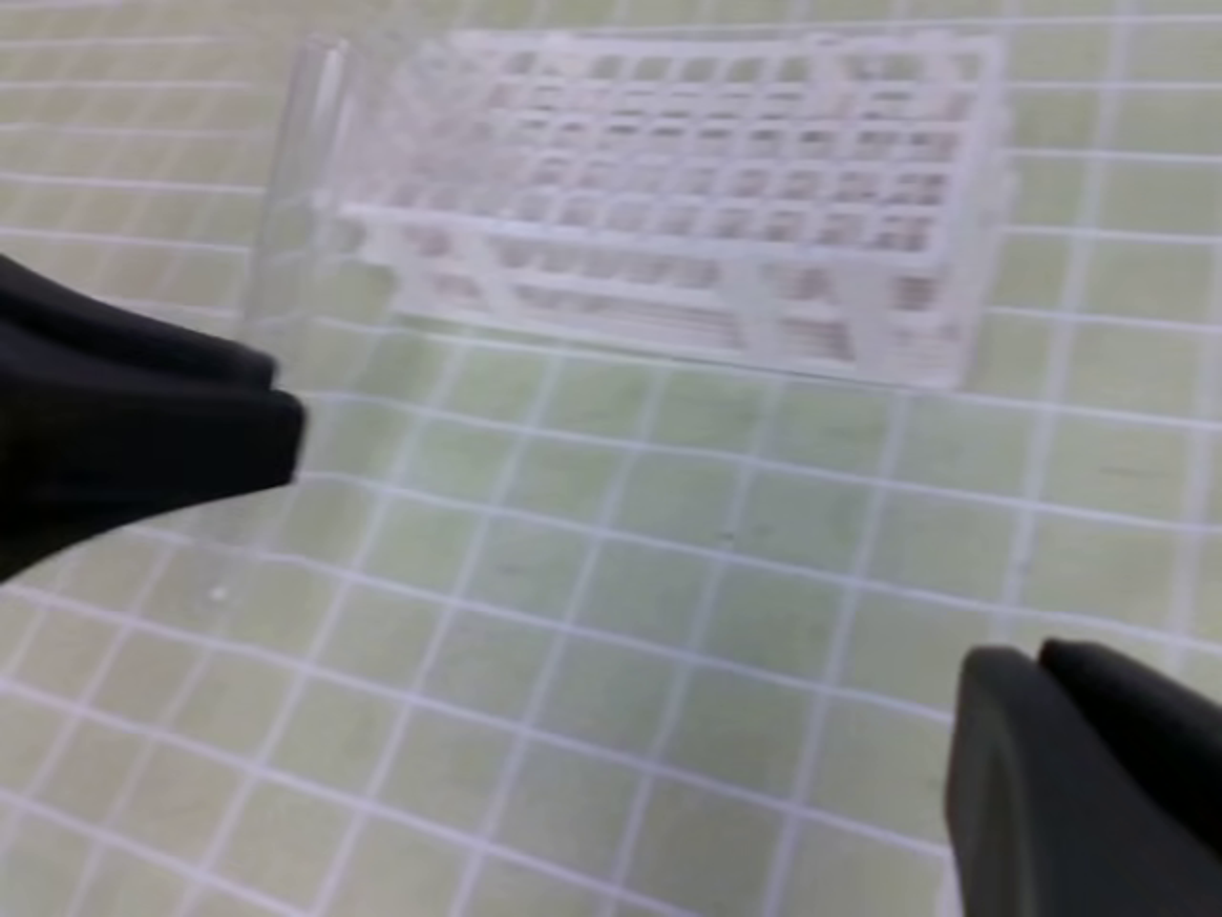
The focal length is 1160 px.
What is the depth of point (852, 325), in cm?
40.5
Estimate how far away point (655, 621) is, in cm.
40.6
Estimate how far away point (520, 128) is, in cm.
46.8
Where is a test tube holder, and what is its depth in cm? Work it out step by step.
Pixel: (707, 191)
Opposite edges: (356, 162), (1000, 212)
Size in the image = √((1000 - 356)² + (212 - 162)²) = 646 px
Actual size ≈ 25.3 cm
Distance from the camera = focal length · actual size / size in the image = 1160 · 25.3 / 646 = 45.4 cm
